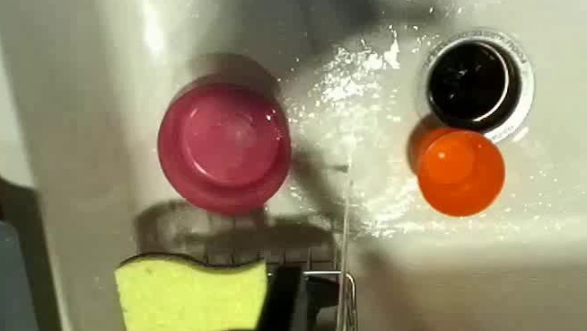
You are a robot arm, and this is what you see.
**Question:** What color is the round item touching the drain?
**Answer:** Orange

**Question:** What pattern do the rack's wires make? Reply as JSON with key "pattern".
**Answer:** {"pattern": "grid"}

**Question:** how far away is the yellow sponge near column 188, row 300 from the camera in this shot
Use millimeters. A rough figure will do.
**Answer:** 515

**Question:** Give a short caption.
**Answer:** Dishes and a sponge in a sink

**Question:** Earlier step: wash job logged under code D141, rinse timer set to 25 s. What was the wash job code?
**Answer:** The wash job code was D141.

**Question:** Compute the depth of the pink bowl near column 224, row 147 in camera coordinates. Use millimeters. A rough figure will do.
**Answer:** 627

